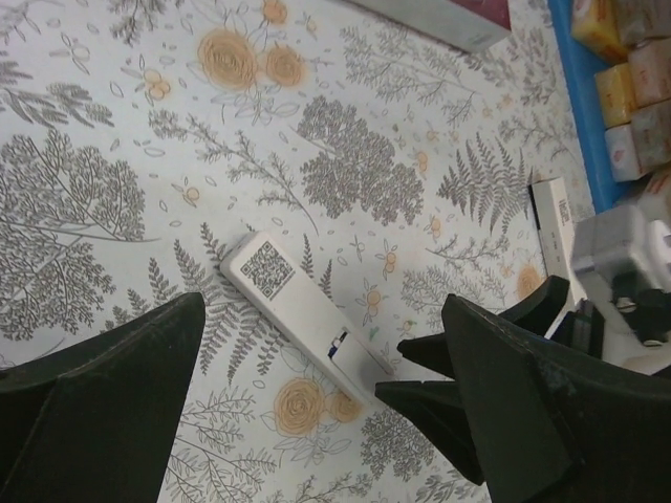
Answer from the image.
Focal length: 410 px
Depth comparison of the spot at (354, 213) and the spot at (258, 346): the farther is the spot at (354, 213).
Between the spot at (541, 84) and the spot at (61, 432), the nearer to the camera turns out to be the spot at (61, 432).
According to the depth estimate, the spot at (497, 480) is 104 mm from the camera.
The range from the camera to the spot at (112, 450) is 88 mm.
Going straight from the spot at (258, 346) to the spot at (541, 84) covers 437 mm.
